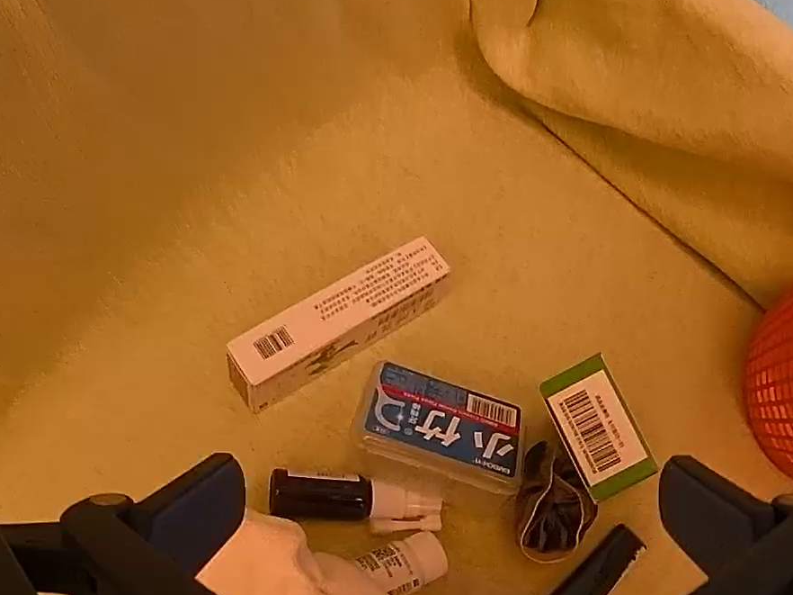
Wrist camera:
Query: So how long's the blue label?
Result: About 7.4 centimetres
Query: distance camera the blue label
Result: About 26.0 centimetres
